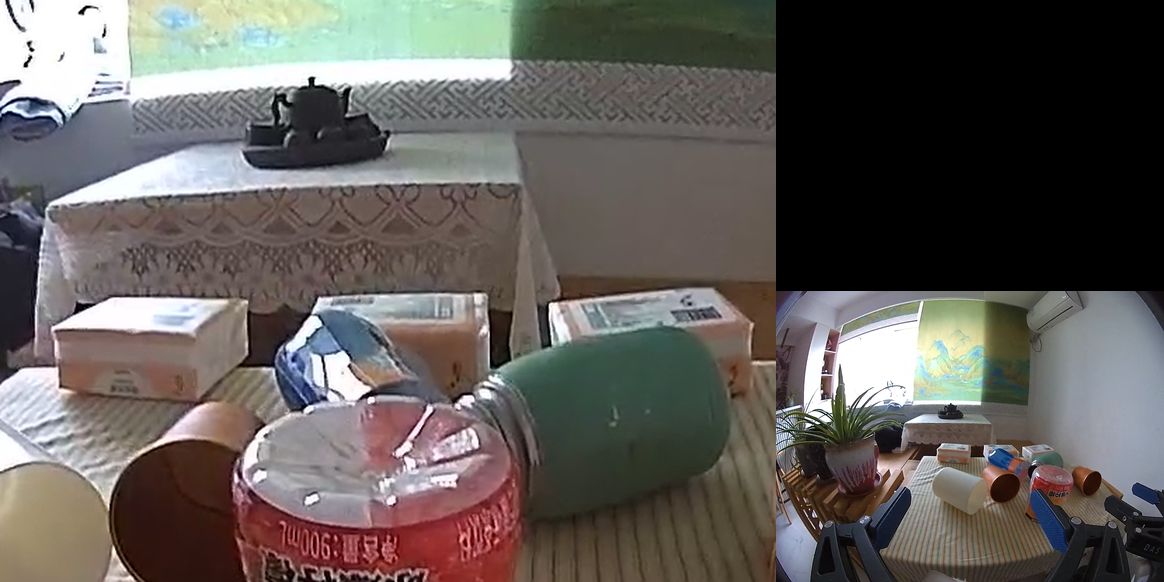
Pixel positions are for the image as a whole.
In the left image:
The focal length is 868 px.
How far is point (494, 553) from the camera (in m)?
0.24
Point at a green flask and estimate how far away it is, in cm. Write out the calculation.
Location: (610, 417)
Edges: (577, 340), (623, 502)
Apparent span = √((623 − 577)² + (502 − 340)²) = 168 px
Actual span ≈ 7.6 cm
Depth = focal length × actual span / apparent span = 868 × 7.6 / 168 = 39.3 cm
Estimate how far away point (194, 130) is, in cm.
179.3
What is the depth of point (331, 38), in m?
1.74
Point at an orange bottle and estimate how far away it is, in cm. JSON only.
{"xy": [378, 571], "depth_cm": 22.0}
